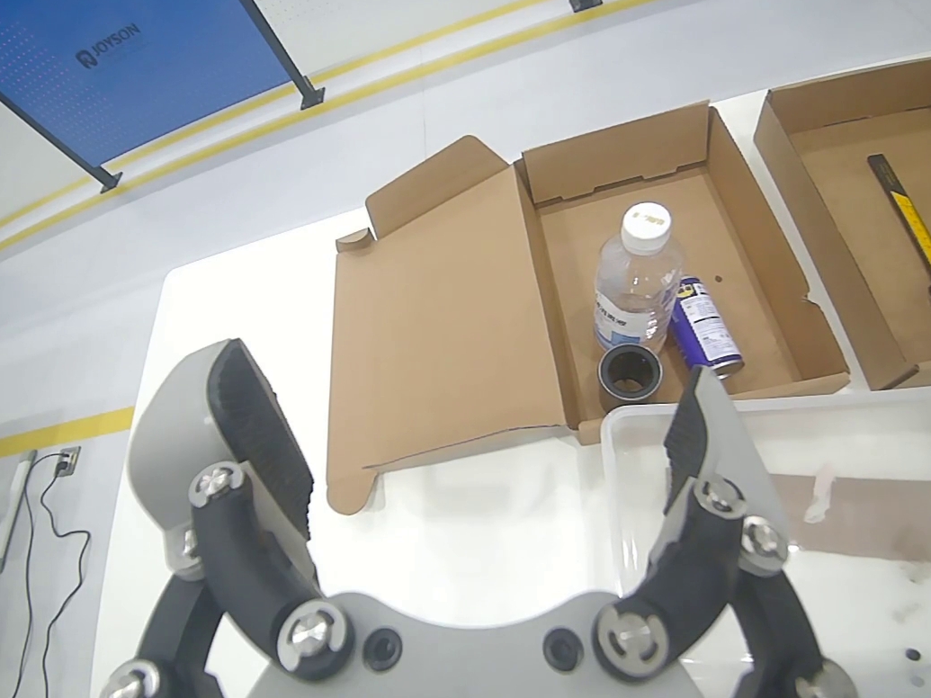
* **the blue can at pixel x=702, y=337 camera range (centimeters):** 37.1
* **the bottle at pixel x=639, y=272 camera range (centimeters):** 29.5
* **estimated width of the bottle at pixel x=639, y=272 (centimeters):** 5.7
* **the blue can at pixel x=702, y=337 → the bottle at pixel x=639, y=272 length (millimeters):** 122
